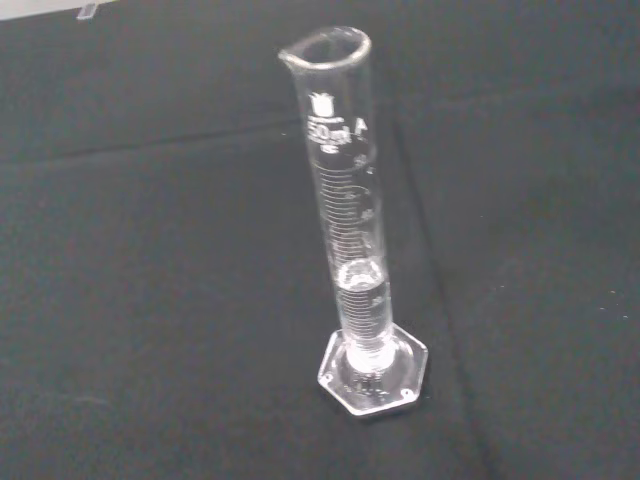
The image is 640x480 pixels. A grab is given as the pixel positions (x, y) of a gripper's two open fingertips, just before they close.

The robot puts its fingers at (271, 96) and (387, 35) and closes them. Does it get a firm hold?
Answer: No

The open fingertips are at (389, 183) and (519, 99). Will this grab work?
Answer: No

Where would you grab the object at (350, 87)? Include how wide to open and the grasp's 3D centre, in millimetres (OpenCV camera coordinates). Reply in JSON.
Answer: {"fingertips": [[268, 136], [406, 113]], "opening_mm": 52, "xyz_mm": [5, -43, 227]}

